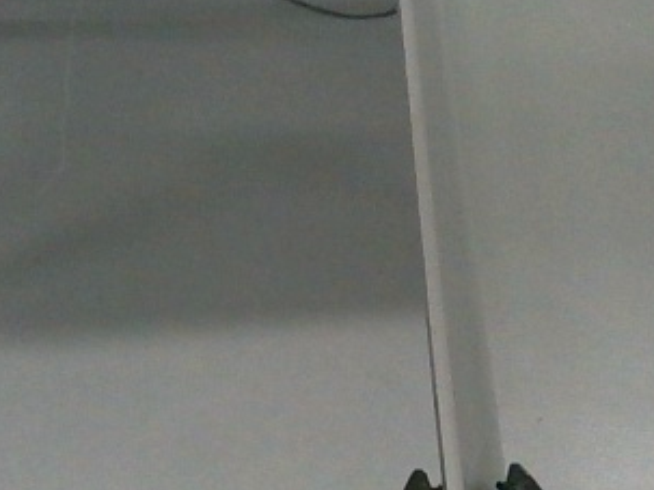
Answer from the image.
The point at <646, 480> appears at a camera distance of 105 mm.
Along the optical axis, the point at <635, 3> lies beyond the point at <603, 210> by 31 mm.
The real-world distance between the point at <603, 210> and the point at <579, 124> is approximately 19 mm.
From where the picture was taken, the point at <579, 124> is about 145 mm away.
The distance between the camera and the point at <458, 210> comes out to 133 mm.
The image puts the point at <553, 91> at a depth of 149 mm.
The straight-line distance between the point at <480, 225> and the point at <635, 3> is 64 mm.
